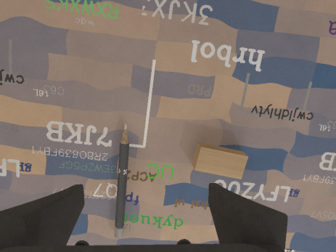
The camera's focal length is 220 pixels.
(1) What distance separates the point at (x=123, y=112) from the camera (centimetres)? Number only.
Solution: 22.2
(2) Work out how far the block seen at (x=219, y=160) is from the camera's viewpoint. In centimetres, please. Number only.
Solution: 22.3
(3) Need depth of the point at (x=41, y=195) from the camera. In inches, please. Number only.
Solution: 9.2
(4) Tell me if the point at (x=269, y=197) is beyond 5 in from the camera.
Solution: yes
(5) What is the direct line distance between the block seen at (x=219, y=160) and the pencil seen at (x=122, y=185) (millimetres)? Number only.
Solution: 101
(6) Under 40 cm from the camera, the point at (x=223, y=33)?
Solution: yes
